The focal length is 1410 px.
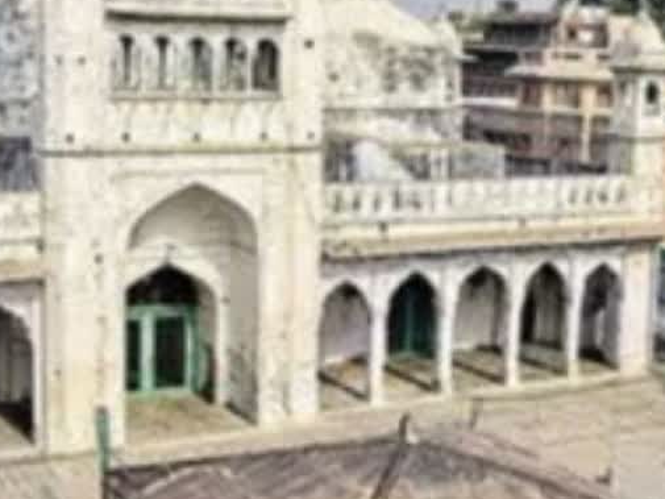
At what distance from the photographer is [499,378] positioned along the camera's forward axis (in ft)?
88.6

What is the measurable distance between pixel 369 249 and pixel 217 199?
2.76 m

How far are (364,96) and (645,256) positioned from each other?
7781 mm

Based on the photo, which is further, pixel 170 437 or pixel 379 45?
pixel 379 45

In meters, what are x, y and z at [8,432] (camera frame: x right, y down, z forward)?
(-5.21, 2.94, 23.17)

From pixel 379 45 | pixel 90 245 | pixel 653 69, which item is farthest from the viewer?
pixel 379 45

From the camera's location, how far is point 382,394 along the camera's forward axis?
83.3 ft

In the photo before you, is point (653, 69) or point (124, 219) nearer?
point (124, 219)

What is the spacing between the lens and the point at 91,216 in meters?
22.0

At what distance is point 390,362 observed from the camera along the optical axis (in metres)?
27.9

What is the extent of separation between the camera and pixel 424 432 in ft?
58.6

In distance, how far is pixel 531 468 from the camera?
16048 millimetres

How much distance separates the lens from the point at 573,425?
79.6 ft

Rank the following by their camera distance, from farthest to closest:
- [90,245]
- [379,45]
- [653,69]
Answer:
1. [379,45]
2. [653,69]
3. [90,245]

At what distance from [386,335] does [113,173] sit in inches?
300

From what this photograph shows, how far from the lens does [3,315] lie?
24.4m

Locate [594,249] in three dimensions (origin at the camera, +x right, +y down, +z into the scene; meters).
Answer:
(5.02, 0.00, 26.82)

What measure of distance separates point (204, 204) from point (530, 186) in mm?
6220

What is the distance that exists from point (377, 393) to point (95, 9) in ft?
27.6

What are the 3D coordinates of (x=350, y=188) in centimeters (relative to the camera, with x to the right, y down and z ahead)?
(32, -106, 2457)

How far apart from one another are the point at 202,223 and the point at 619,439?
26.1 ft

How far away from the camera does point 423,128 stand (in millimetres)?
32465

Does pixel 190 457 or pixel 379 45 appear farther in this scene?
pixel 379 45
